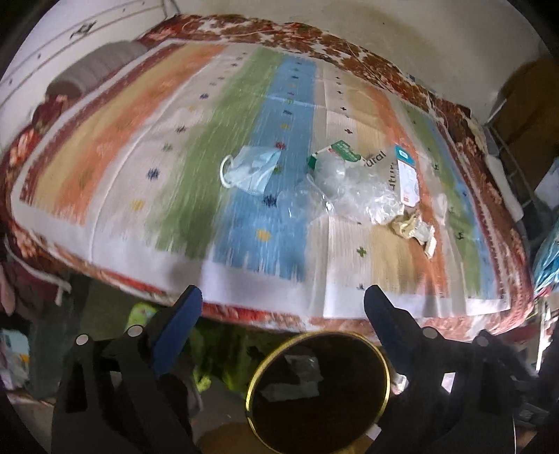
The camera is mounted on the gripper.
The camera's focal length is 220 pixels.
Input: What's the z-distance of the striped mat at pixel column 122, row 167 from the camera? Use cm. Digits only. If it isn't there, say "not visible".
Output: 26.7
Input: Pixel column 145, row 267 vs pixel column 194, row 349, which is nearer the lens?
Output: pixel column 145, row 267
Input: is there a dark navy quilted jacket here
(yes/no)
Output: no
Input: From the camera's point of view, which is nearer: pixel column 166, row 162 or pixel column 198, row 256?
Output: pixel column 198, row 256
